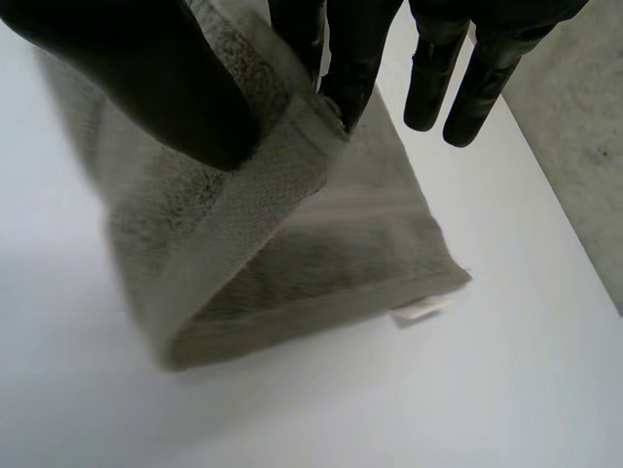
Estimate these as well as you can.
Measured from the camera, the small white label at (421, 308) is 0.307 meters away.
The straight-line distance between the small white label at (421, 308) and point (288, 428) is 0.149 meters.
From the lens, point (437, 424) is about 0.260 meters away.
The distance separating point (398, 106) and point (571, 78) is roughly 0.326 meters.
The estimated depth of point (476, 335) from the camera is 0.325 meters.
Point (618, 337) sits 0.474 meters from the camera.
